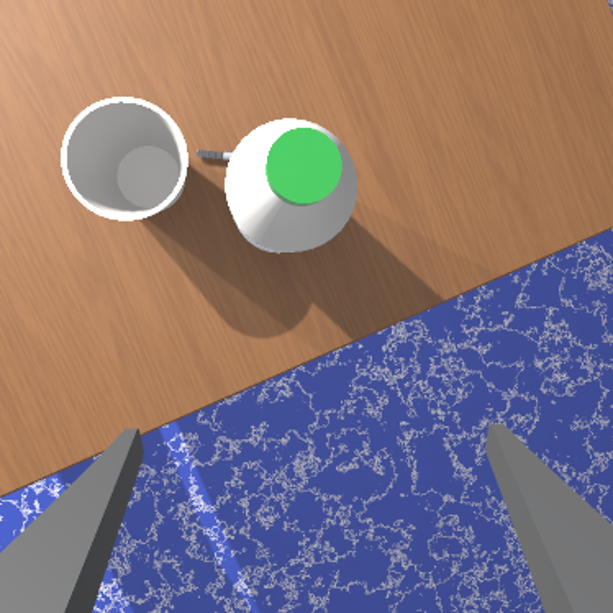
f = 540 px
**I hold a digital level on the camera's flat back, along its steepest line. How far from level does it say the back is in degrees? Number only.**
8

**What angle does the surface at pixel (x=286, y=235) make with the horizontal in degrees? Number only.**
63

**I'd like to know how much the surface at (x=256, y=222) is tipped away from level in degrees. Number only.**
63

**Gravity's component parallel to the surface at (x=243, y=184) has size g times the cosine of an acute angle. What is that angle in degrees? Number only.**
27

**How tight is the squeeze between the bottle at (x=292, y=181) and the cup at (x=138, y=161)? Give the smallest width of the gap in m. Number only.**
0.028

